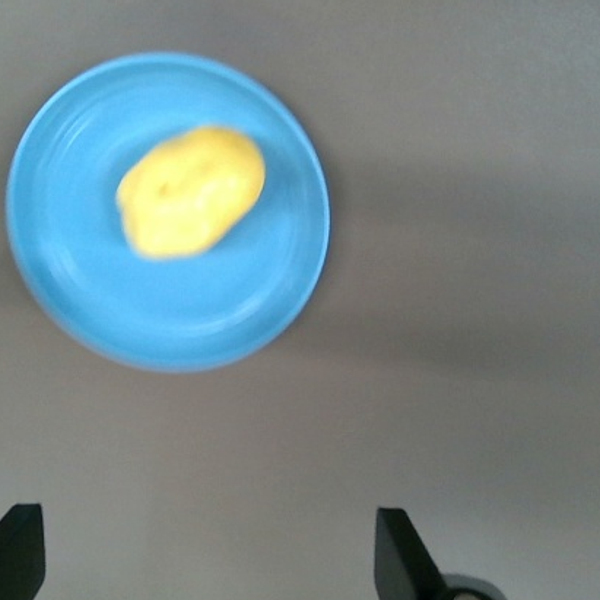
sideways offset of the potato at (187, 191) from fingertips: Left by 2.3 cm
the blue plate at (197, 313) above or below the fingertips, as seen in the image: Above
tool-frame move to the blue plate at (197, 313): Left by 2.4 cm, up by 3.4 cm, forward by 23.2 cm
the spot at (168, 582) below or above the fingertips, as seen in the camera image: Below
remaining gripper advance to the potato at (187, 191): 16.0 cm
